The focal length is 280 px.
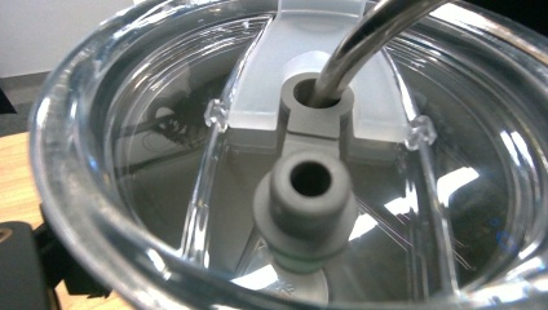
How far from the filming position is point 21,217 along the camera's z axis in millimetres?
301

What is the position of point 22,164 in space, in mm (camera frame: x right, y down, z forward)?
(-317, 12, 350)

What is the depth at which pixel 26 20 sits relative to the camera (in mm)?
1301

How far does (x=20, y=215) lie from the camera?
0.995ft

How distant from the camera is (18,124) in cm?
127.8

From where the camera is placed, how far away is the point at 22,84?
1475 mm

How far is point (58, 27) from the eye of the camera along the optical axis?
4.510 feet

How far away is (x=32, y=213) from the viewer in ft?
1.00

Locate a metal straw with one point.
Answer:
(362, 44)

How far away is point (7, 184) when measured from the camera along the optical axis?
1.082 ft

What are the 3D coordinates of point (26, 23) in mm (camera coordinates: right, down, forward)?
(-1164, -618, 1312)
